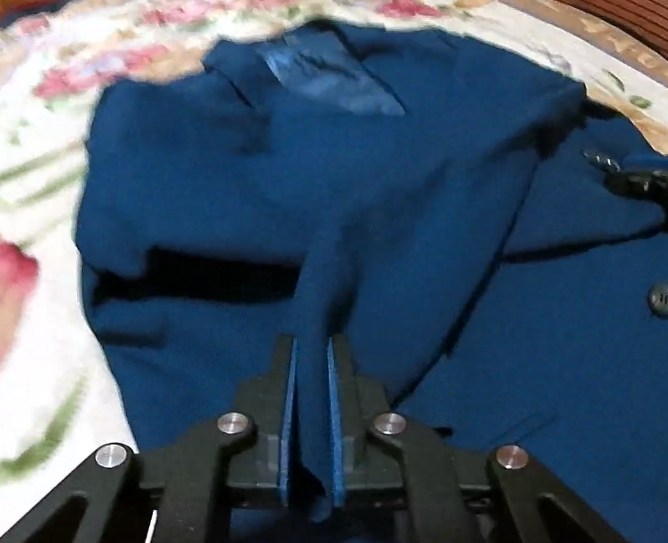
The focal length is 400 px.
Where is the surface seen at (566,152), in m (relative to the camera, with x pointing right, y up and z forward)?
(0.182, 0.089, 0.259)

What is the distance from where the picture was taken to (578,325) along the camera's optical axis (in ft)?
0.53

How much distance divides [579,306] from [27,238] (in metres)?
0.33

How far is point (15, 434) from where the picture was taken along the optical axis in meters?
0.13

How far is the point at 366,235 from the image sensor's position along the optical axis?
0.559ft

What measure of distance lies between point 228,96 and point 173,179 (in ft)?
0.51

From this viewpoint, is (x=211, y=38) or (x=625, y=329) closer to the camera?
(x=625, y=329)

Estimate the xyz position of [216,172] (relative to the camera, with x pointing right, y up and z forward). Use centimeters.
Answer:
(-6.1, 5.1, 19.4)

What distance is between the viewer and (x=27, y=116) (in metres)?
0.33

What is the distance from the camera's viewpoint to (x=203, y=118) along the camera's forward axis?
0.22m

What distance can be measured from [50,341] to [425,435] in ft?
0.60

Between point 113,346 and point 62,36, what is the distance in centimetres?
95.2

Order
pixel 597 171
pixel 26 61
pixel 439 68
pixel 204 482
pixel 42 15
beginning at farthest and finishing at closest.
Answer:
pixel 42 15 > pixel 26 61 > pixel 439 68 > pixel 597 171 > pixel 204 482

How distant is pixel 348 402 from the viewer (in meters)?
0.09

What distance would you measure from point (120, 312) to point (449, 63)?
0.38 metres

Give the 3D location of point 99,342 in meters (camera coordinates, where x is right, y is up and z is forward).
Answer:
(-0.108, -0.035, 0.159)

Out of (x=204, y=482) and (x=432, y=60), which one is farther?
(x=432, y=60)

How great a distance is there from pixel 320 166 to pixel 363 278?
9.1cm

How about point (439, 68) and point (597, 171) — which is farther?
point (439, 68)

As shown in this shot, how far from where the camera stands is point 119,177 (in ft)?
0.54

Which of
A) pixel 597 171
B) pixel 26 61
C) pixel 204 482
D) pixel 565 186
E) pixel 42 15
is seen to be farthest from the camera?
pixel 42 15

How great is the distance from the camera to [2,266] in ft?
0.62

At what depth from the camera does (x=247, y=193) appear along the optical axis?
0.619 feet
